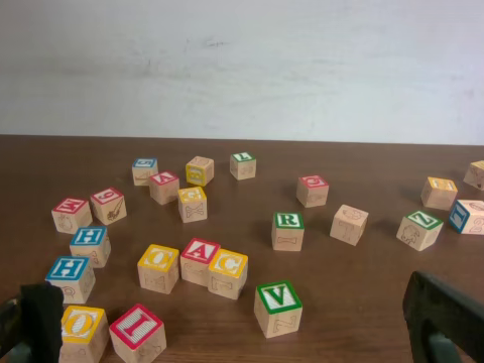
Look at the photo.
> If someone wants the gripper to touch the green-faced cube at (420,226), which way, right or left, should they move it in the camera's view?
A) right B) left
A)
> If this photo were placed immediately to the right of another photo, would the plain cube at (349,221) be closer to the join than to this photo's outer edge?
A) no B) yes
A)
